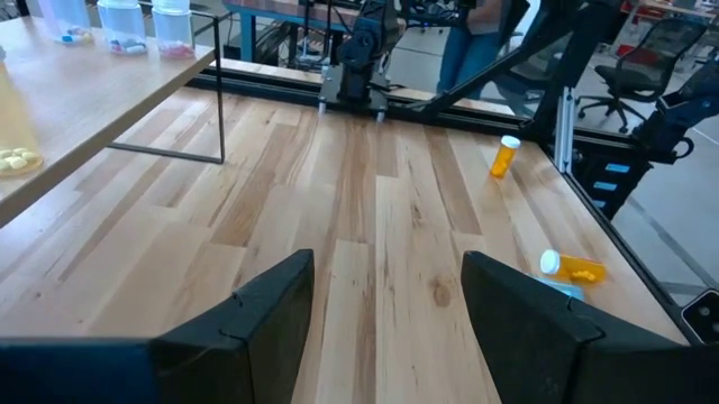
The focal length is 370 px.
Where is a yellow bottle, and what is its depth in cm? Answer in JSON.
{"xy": [565, 267], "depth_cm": 39.1}
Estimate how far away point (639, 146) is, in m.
0.699
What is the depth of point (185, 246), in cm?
35.2
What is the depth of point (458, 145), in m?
0.627
